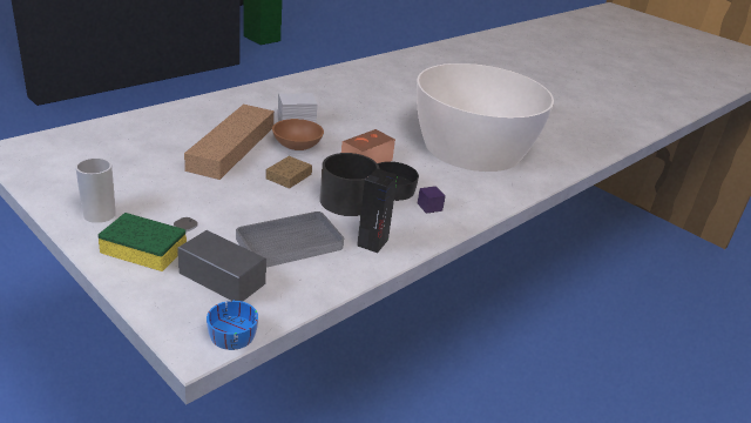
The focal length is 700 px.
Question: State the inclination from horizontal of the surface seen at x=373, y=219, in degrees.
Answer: 90

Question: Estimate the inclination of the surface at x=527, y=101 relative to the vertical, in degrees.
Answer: 11

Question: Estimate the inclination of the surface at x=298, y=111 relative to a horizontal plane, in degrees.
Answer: 89

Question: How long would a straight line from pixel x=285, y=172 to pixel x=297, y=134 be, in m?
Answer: 0.154

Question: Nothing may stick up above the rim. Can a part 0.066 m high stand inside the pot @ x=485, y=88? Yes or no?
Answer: Yes

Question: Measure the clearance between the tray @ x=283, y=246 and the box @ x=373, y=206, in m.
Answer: 0.019

